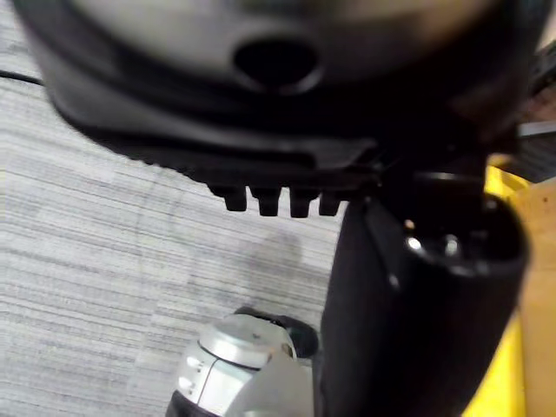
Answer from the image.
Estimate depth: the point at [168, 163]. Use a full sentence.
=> The camera depth at the point at [168, 163] is 6.1 cm.
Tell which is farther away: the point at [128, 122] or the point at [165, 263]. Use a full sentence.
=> Of the point at [128, 122] and the point at [165, 263], the more remote from the camera is the point at [165, 263].
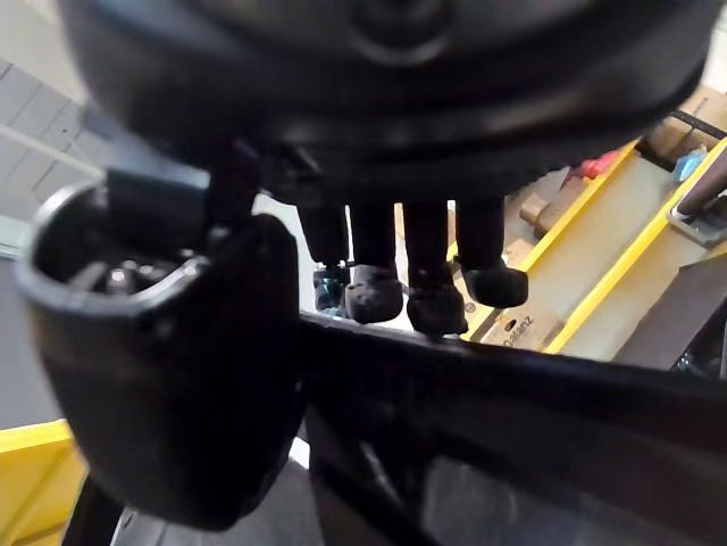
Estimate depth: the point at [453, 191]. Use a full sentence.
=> The camera depth at the point at [453, 191] is 7.0 cm.
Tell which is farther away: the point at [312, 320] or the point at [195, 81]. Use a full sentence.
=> Of the point at [312, 320] and the point at [195, 81], the more remote from the camera is the point at [312, 320].
